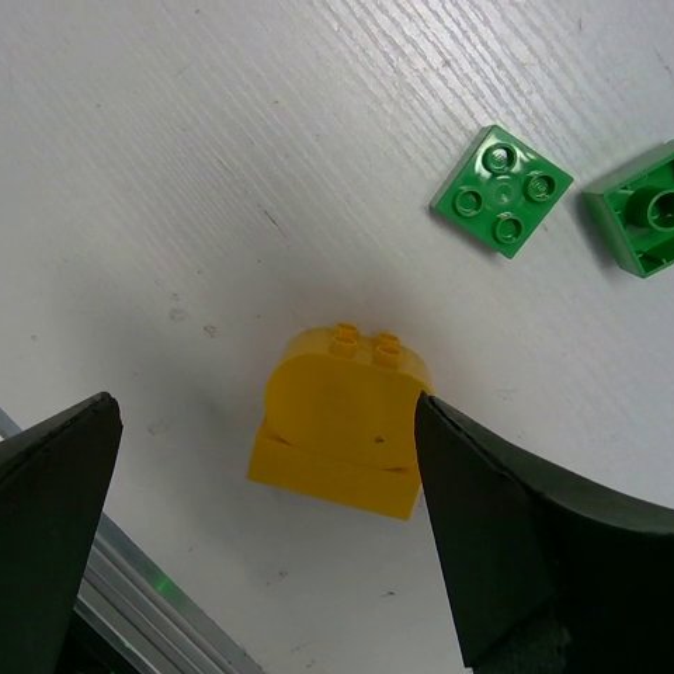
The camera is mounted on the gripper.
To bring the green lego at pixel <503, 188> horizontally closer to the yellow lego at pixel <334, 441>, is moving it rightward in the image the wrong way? Yes
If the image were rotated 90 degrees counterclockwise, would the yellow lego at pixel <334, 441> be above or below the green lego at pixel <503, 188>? Below
